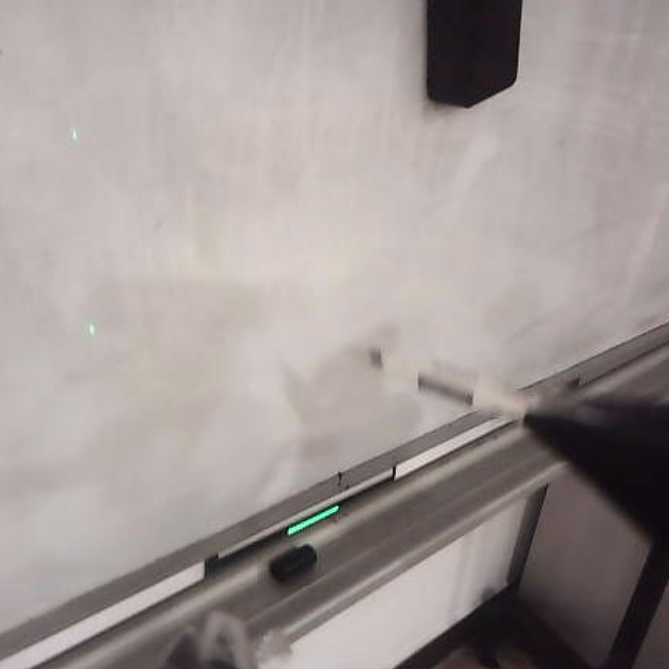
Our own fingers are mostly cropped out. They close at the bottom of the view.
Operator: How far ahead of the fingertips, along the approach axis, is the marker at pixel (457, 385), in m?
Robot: That'd be 0.240 meters.
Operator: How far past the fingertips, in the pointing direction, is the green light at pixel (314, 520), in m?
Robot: About 0.342 meters along the axis.
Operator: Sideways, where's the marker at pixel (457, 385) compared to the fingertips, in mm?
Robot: That's 102 millimeters right.
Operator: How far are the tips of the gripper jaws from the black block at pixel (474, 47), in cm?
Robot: 37.8 centimeters.
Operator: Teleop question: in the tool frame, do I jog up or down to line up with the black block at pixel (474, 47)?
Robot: Go up.
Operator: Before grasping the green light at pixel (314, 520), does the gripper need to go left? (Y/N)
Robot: N
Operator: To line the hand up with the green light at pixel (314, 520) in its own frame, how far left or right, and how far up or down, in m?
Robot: You'd move 0.042 meters right and 0.270 meters down.
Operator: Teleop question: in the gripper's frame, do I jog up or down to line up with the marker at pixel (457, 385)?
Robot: It's down.
